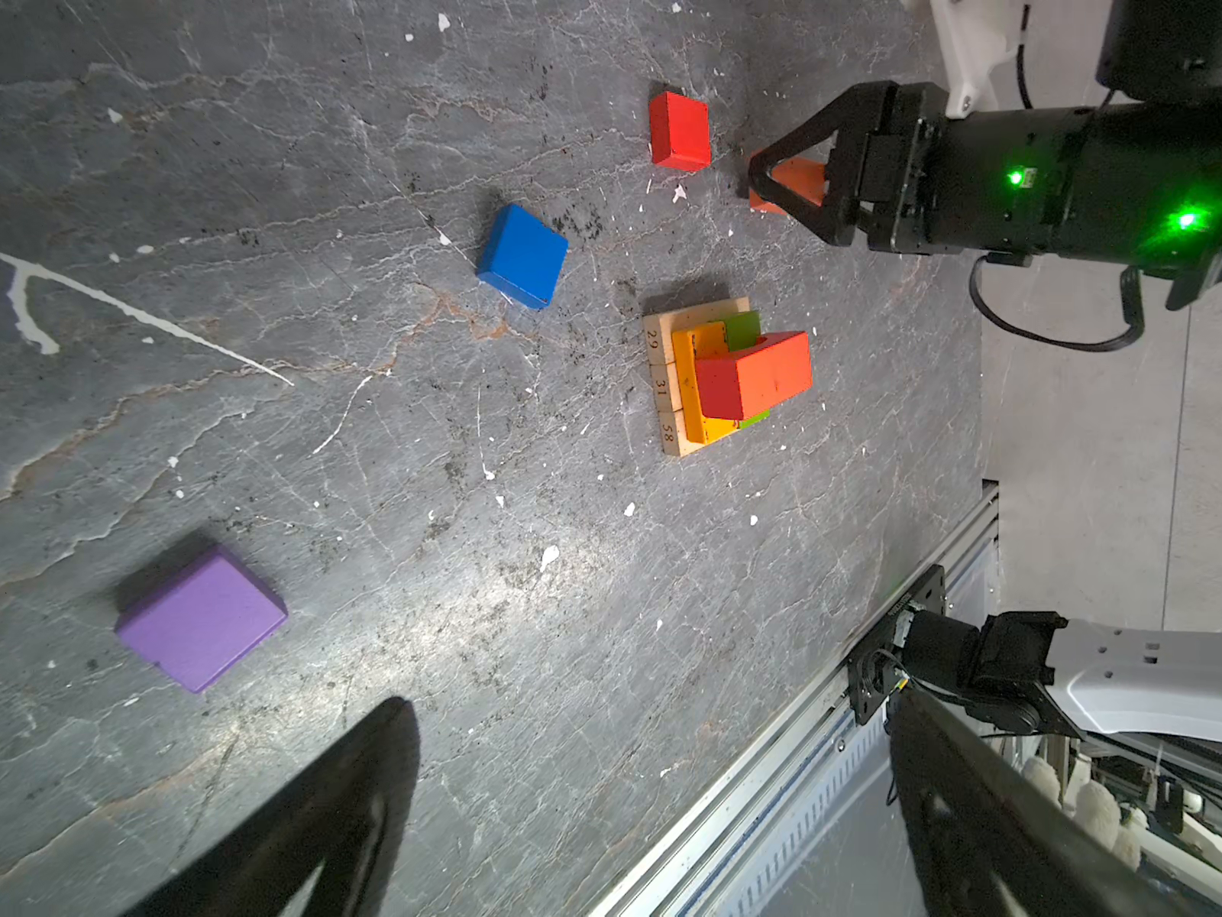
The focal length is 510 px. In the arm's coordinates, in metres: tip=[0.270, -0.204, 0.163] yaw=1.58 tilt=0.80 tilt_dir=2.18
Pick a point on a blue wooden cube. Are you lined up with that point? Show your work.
Blue wooden cube: pixel (523, 256)
Going straight down, the gripper lands at: (410, 553)
Offset right in the picture: about 0.042 m
Offset up in the picture: about 0.115 m
Picture right, in the arm's axes = (cos(yaw), sin(yaw)) = (cos(1.58), sin(1.58)) = (-0.009, 1.000)
Picture up, in the arm's axes = (-sin(yaw), cos(yaw)) = (-1.000, -0.009)
Move = offset right * picture right + offset up * picture up = 0.042 * (-0.009, 1.000) + 0.115 * (-1.000, -0.009) = (-0.115, 0.041) m
New position = tip + move = (0.270, -0.204) + (-0.115, 0.041) = (0.155, -0.163) m
Length of the move = sqrt((-0.115)^2 + 0.041^2) = 0.122 m
Lined up (within 0.02 m)? 0.122 >= 0.02, so no
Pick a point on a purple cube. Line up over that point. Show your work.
Purple cube: pixel (212, 613)
Going straight down, the gripper lands at: (410, 553)
Offset right in the picture: about -0.062 m
Offset up in the picture: about -0.004 m
Picture right, in the arm's axes = (cos(yaw), sin(yaw)) = (cos(1.58), sin(1.58)) = (-0.009, 1.000)
Picture up, in the arm's axes = (-sin(yaw), cos(yaw)) = (-1.000, -0.009)
Move = offset right * picture right + offset up * picture up = -0.062 * (-0.009, 1.000) + (-0.004) * (-1.000, -0.009) = (0.005, -0.062) m
New position = tip + move = (0.270, -0.204) + (0.005, -0.062) = (0.275, -0.266) m
Length of the move = sqrt(0.005^2 + (-0.062)^2) = 0.062 m
Lined up before the move (within 0.02 m)? 0.062 >= 0.02, so no
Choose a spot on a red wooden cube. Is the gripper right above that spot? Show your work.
Red wooden cube: pixel (676, 116)
Going straight down, the gripper lands at: (410, 553)
Offset right in the picture: about 0.127 m
Offset up in the picture: about 0.195 m
Picture right, in the arm's axes = (cos(yaw), sin(yaw)) = (cos(1.58), sin(1.58)) = (-0.009, 1.000)
Picture up, in the arm's axes = (-sin(yaw), cos(yaw)) = (-1.000, -0.009)
Move = offset right * picture right + offset up * picture up = 0.127 * (-0.009, 1.000) + 0.195 * (-1.000, -0.009) = (-0.196, 0.125) m
New position = tip + move = (0.270, -0.204) + (-0.196, 0.125) = (0.074, -0.079) m
Length of the move = sqrt((-0.196)^2 + 0.125^2) = 0.232 m
Lined up (within 0.02 m)? 0.232 >= 0.02, so no
